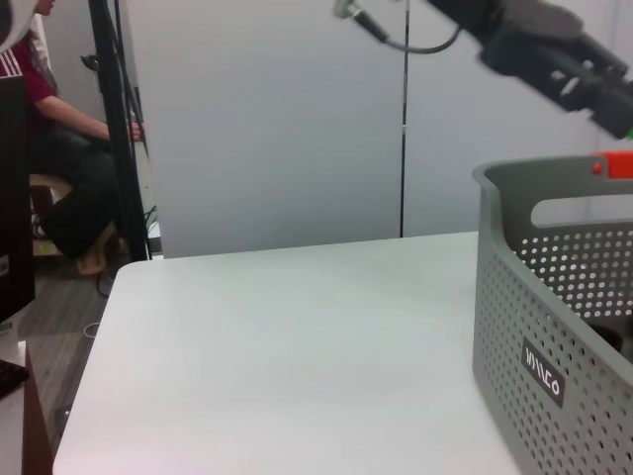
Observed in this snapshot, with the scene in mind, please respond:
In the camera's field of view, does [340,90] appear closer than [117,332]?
No

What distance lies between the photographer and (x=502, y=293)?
0.444m

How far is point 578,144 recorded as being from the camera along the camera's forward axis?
0.895 metres

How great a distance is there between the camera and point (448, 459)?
1.516 ft

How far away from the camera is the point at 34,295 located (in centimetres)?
98.3

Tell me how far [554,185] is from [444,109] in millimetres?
402

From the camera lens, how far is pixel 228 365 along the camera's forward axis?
0.587 meters

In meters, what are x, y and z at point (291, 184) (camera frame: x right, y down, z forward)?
(-0.048, -0.088, 0.923)

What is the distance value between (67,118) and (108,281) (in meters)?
0.656

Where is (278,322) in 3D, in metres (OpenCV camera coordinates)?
(-0.048, 0.088, 0.658)

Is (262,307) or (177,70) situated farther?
(177,70)

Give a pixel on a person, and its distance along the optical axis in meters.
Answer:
(49,149), 2.304 meters

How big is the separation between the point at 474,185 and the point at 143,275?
1.693ft

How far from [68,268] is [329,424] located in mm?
2349

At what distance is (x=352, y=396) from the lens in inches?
21.07

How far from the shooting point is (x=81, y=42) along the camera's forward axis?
315.1cm

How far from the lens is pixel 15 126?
2.726 ft

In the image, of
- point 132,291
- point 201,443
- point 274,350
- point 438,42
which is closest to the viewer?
point 201,443
